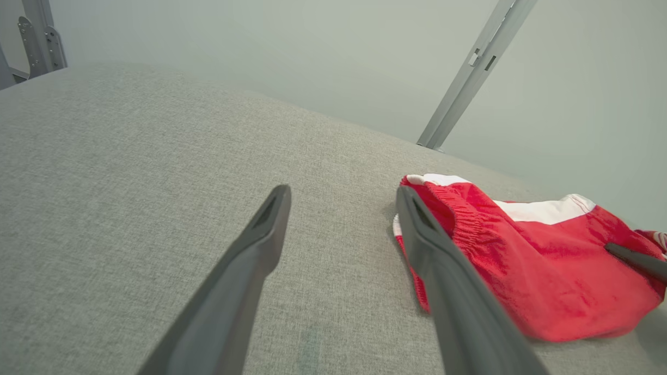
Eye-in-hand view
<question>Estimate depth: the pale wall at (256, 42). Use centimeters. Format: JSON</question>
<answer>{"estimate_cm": 60.0}</answer>
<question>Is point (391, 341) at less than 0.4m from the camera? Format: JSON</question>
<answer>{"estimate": true}</answer>
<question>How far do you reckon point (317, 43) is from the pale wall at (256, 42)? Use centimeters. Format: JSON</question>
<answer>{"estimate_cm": 14.3}</answer>
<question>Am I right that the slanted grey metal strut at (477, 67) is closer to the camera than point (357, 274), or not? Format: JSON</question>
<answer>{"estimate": false}</answer>
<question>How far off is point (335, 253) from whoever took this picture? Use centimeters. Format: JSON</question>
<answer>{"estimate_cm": 20.6}</answer>
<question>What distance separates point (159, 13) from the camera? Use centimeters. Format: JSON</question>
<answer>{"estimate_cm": 56.9}</answer>
